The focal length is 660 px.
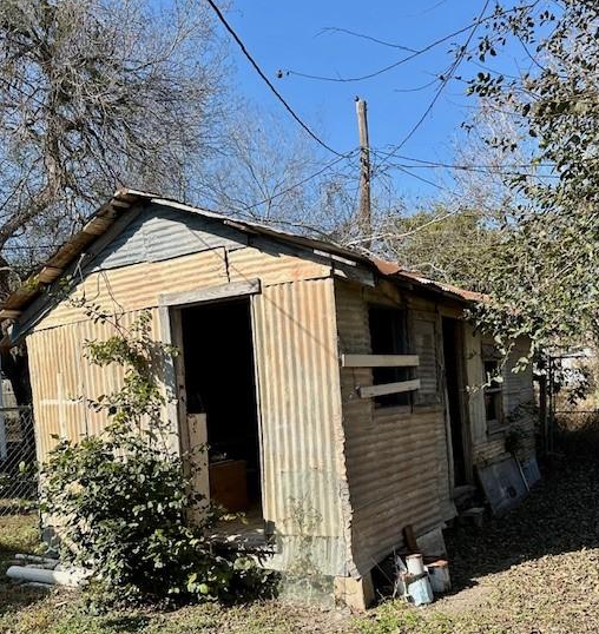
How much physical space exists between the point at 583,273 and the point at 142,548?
13.7 ft

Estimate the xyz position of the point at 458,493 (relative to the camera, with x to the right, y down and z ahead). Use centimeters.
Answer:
(196, 218, 809)

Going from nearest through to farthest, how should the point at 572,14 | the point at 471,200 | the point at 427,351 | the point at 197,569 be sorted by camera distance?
the point at 572,14
the point at 197,569
the point at 427,351
the point at 471,200

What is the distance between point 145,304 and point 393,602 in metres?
3.60

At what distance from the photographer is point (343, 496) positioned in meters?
5.38

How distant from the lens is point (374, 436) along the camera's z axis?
19.5ft

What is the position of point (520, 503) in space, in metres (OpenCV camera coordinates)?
(3.15, 2.66, 9.29)

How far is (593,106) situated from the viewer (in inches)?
163

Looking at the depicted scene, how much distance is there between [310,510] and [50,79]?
9.66 metres

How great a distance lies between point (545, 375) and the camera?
37.5 ft

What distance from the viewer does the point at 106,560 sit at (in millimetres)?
5749

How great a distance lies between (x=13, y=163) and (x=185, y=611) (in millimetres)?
9270

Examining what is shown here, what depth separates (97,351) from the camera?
21.3 feet

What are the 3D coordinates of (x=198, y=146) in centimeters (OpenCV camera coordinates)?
(-199, -336, 1298)

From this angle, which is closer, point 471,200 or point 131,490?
point 131,490

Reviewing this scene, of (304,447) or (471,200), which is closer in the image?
(304,447)

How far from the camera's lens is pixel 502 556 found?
22.1 feet

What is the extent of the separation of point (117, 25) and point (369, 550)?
10.6 m

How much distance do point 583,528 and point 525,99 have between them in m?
5.21

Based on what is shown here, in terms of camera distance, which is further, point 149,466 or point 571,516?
point 571,516

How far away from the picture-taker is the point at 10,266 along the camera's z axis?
43.1 feet

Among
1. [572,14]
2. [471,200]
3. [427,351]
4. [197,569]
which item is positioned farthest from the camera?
[471,200]

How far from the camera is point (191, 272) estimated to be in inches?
248
